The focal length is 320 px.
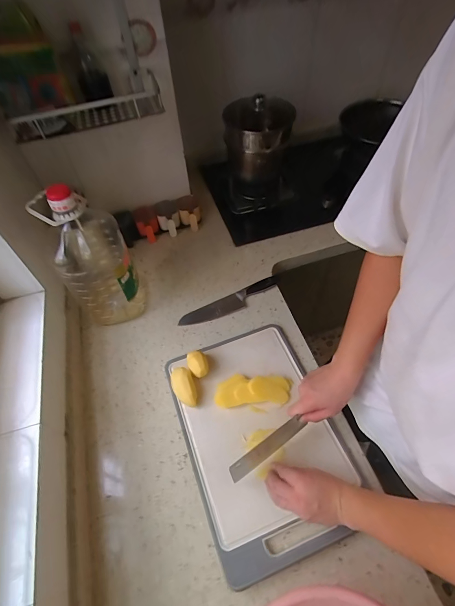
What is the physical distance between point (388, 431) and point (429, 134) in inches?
17.57

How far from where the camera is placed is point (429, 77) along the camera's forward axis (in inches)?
10.84

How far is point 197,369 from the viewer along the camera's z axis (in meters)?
0.687

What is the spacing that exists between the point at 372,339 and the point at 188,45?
83.5 cm

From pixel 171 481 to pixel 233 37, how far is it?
3.646 ft

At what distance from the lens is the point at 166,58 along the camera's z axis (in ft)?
2.439

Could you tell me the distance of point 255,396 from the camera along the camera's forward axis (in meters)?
0.667

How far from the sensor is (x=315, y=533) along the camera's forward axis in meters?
0.540

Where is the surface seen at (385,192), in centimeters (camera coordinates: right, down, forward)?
(18.6, -13.0, 37.8)

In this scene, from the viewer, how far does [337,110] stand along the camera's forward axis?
3.597 ft

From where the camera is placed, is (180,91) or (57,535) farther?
(180,91)

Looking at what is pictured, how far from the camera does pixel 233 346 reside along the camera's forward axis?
75.4 cm

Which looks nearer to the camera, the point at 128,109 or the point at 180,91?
the point at 128,109

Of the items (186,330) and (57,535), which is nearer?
(57,535)

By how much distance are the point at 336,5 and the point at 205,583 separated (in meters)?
1.383

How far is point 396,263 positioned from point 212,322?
1.514 feet

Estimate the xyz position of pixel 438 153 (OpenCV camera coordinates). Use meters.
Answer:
(0.180, -0.127, 0.272)

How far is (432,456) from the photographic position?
14.43 inches

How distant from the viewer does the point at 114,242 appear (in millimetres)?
780

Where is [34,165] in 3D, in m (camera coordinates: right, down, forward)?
(-0.452, -0.322, 0.751)

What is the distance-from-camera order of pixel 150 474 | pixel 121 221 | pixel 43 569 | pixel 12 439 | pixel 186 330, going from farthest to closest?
pixel 121 221 > pixel 186 330 > pixel 150 474 > pixel 12 439 > pixel 43 569

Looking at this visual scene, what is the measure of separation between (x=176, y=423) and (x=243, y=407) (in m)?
0.144

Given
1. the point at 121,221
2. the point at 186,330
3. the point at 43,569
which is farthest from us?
the point at 121,221
